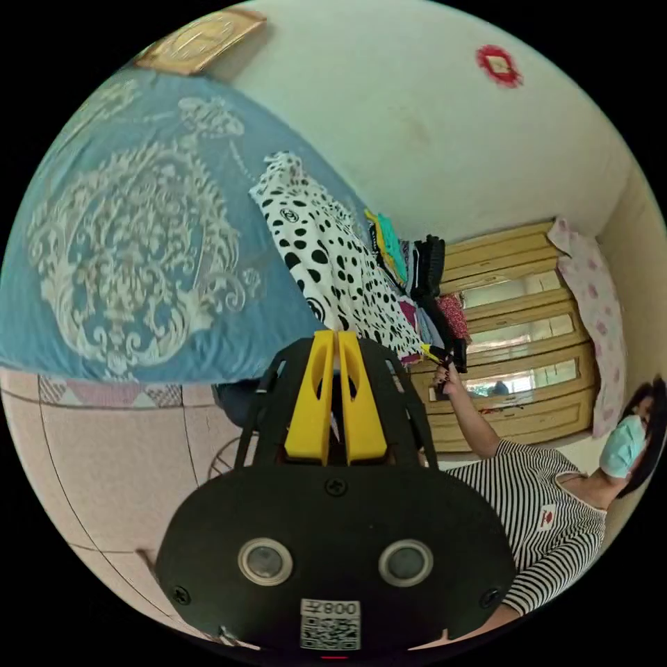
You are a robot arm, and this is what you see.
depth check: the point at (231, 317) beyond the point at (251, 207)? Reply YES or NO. NO
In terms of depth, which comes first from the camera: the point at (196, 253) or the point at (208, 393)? Checking the point at (196, 253) against the point at (208, 393), the one with less depth is the point at (196, 253).
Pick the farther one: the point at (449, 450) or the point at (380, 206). Given the point at (449, 450) and the point at (380, 206), the farther one from the lens is the point at (449, 450).
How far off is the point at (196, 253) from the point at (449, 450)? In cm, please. The segment joining the point at (449, 450) and the point at (196, 253) has a length of 250.2 cm.
